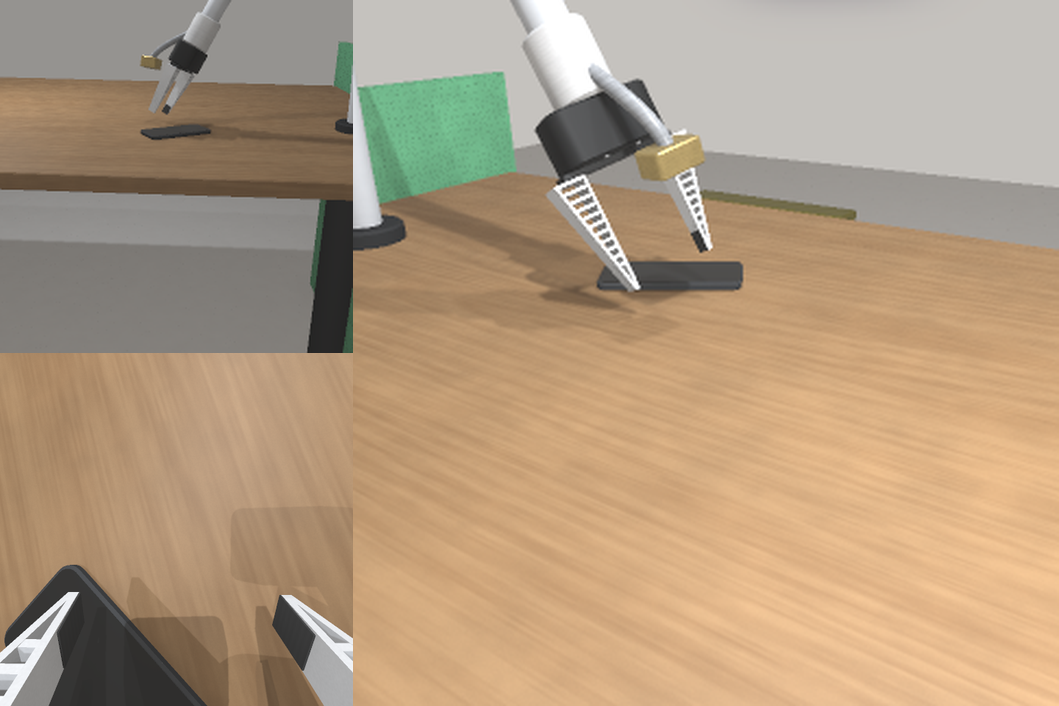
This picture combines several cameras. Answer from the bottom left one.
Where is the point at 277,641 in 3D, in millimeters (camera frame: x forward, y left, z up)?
(117, -51, -57)

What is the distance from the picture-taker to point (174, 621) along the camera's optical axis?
12.4 cm

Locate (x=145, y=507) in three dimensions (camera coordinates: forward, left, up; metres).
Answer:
(0.132, 0.020, 0.013)

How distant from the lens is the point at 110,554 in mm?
132

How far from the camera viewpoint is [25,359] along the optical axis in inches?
6.11

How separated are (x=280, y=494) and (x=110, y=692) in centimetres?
14.3

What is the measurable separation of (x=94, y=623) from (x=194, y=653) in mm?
59

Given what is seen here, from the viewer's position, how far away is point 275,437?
12.7 cm

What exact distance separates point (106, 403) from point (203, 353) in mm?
69

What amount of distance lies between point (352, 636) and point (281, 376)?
0.467 ft

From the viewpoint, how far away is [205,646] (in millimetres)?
121

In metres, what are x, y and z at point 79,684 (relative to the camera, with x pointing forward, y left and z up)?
(0.119, 0.055, -0.088)

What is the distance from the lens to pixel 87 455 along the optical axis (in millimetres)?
141

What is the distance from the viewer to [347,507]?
119 millimetres

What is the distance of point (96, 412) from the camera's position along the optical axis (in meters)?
0.143

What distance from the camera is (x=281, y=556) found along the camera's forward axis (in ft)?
0.395
